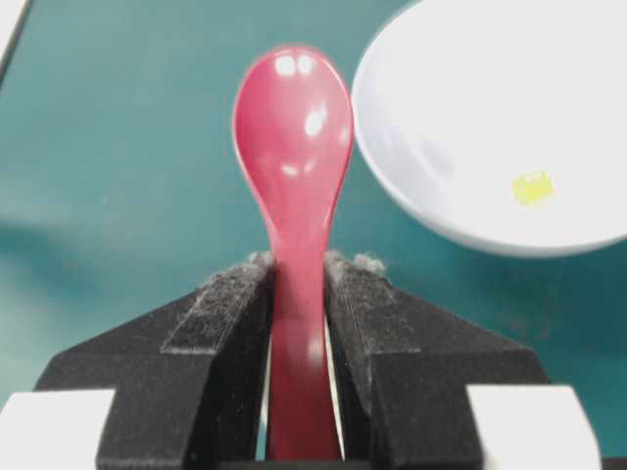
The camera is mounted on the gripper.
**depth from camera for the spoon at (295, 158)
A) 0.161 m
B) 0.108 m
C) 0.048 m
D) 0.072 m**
A

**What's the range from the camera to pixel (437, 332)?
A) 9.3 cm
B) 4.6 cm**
A

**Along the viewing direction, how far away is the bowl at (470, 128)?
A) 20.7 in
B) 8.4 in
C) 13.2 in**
C

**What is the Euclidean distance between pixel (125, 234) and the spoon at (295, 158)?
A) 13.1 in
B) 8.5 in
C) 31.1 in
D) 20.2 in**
B

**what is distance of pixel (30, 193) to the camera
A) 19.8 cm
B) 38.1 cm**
B

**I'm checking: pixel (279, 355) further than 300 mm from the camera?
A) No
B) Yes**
A

